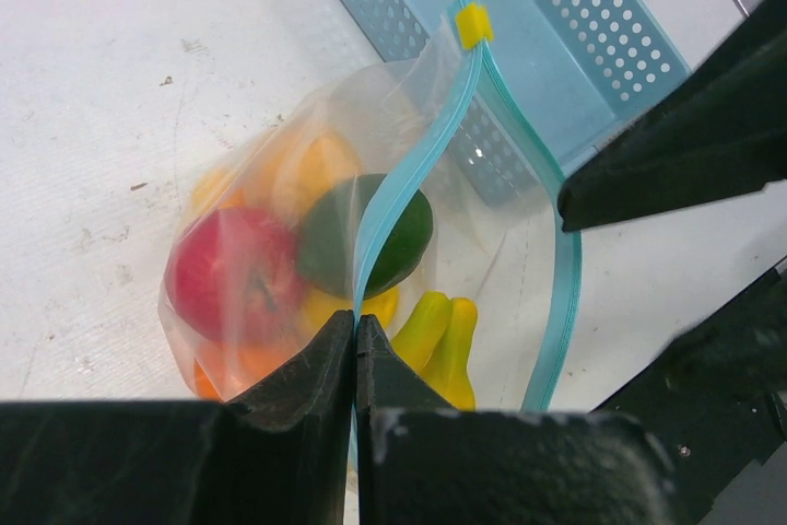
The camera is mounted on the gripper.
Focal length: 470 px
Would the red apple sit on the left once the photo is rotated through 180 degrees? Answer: no
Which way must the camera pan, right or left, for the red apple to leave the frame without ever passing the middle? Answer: right
